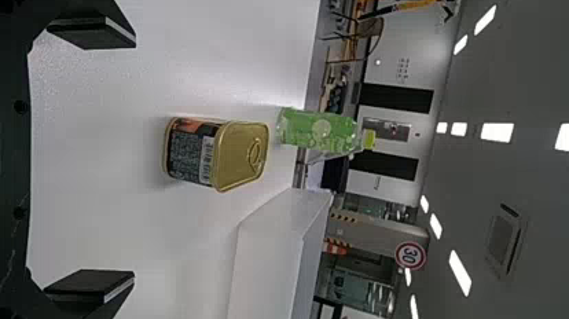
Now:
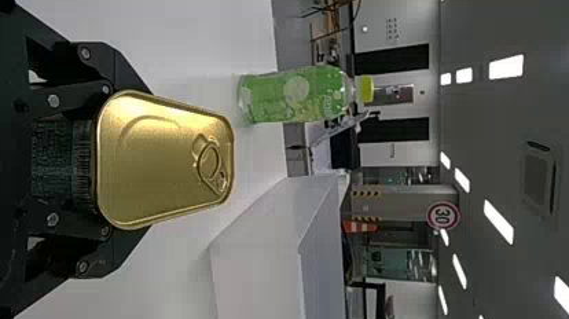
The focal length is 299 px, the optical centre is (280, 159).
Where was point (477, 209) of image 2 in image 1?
[443, 257]
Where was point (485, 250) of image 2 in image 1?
[442, 297]
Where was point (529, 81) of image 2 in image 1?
[515, 150]
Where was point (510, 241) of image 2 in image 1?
[466, 293]
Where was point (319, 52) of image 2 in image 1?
[331, 75]
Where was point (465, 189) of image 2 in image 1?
[436, 235]
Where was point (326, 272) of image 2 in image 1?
[304, 270]
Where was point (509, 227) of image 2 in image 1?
[468, 279]
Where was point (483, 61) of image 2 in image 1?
[478, 120]
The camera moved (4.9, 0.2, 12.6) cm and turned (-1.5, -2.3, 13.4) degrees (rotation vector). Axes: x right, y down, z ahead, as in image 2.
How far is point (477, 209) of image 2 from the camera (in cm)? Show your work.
Match in image 1: (443, 257)
Lens distortion: small
Without the rotation = (443, 257) rotated by (1.5, 2.3, -13.4) degrees = (476, 208)
Parallax in x = 476 - 477 = -1 px, too small to triangulate
Depth ≈ 547.0 cm
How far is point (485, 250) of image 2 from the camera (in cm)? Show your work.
Match in image 1: (442, 297)
Lens distortion: small
Without the rotation = (442, 297) rotated by (1.5, 2.3, -13.4) degrees = (483, 248)
Parallax in x = 483 - 485 = -2 px, too small to triangulate
Depth ≈ 508.4 cm
